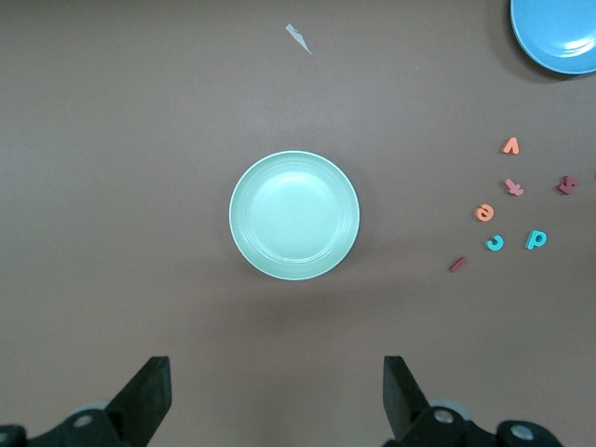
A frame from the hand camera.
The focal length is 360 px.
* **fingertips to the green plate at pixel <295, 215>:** 41.0 cm
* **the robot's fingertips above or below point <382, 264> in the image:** below
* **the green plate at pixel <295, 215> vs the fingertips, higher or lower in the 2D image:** higher
